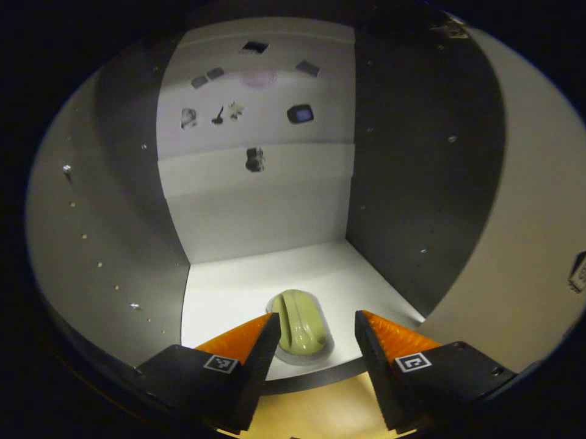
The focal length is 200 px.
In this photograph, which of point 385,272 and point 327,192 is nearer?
point 385,272

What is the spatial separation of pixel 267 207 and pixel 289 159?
0.107 m

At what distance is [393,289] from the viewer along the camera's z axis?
0.277 meters

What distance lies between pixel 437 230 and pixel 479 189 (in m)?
0.085

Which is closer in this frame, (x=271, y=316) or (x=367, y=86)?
(x=271, y=316)

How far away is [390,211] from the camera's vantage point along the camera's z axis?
27.9cm

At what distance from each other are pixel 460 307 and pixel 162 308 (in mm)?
377

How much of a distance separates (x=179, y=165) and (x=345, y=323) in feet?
1.260

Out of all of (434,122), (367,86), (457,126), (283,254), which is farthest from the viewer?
(283,254)

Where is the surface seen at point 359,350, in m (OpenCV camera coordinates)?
(0.079, 0.193, 0.186)

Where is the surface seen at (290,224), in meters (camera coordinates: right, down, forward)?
(-0.006, 0.012, 0.396)

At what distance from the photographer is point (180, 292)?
0.277 metres

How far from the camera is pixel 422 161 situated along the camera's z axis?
198mm

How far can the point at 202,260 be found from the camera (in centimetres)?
37.5

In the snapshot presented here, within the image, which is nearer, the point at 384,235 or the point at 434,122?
the point at 434,122

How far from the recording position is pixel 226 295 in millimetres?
296

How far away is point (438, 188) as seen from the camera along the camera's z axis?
182 millimetres

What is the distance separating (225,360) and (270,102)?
14.66 inches

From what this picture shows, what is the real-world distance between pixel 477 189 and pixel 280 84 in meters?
0.344

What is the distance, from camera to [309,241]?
1.394ft

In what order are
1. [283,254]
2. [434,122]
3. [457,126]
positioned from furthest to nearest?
[283,254]
[434,122]
[457,126]

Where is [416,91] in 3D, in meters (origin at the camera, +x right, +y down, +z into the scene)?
(0.157, -0.199, 0.166)

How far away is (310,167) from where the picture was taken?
0.351 m
